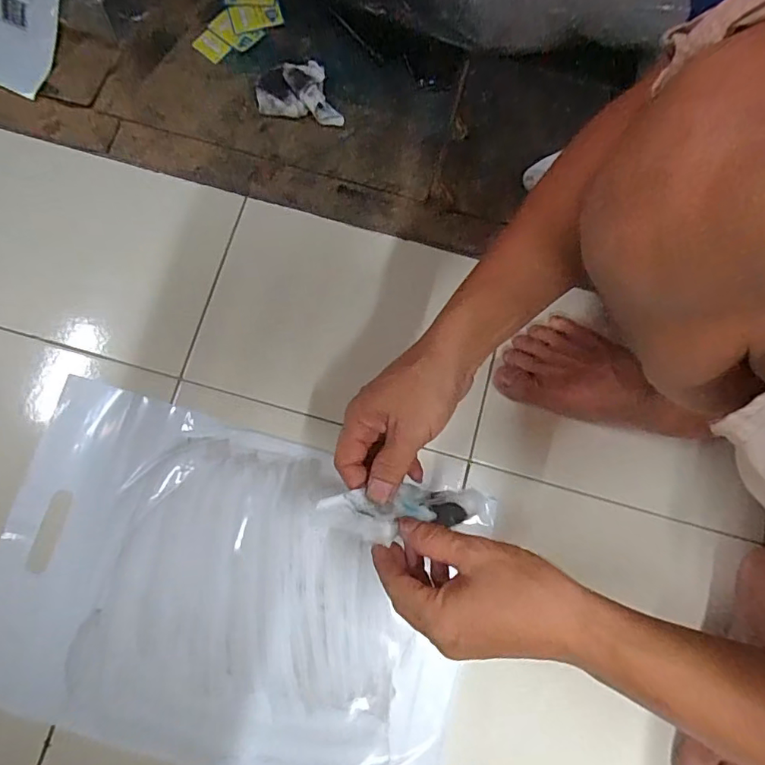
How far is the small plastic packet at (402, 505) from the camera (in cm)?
37.7
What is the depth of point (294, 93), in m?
0.55
